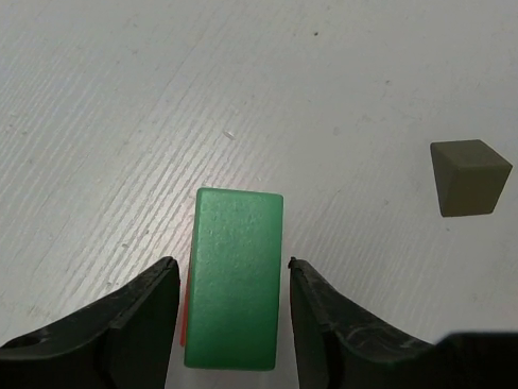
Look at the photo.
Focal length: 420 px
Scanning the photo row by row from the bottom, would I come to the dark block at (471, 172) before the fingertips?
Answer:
No.
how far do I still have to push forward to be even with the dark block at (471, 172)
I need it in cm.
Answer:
6.2 cm forward.
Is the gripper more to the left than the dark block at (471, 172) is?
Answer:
yes
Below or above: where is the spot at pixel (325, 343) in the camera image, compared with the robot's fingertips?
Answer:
Below.
